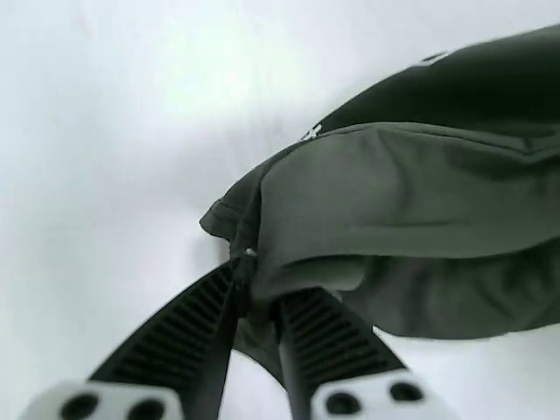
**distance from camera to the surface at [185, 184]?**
roughly 26.4 cm

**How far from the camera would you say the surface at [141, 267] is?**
roughly 27.3 cm

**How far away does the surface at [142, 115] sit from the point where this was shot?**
roughly 27.0 cm

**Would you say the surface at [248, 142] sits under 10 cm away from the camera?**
no

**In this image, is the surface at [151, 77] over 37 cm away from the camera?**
no

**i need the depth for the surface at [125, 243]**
roughly 27.4 cm

